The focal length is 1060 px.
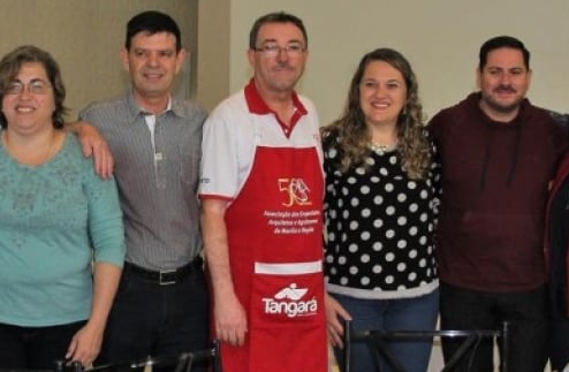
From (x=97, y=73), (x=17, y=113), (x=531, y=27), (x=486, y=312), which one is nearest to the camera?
(x=17, y=113)

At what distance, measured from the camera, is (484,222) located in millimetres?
3351

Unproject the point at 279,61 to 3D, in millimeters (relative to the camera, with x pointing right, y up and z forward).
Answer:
(-17, 361, 3099)

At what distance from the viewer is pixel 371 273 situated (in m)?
3.24

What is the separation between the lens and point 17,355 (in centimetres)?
280

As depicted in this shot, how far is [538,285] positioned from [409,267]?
44 cm

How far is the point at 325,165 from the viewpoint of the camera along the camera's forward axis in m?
3.30

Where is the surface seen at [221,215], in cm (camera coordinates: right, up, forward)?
(-18, -9, 305)

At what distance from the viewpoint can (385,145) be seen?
10.8 ft

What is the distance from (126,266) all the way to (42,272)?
1.11 ft

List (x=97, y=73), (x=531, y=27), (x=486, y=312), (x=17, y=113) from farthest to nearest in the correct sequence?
(x=97, y=73) → (x=531, y=27) → (x=486, y=312) → (x=17, y=113)

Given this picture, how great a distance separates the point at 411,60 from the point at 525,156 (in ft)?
7.00

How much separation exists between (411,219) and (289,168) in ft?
1.39

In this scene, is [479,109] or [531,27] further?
[531,27]

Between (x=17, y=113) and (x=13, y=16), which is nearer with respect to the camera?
(x=17, y=113)

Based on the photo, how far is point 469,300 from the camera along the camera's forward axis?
3.36 m

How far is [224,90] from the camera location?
5579mm

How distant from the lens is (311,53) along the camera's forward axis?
550 centimetres

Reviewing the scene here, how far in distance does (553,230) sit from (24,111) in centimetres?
170

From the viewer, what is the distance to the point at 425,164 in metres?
3.29

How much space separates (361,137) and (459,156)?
0.34 meters

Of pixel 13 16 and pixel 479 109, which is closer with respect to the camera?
pixel 479 109

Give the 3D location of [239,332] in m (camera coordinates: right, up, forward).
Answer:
(-0.13, -0.43, 3.07)
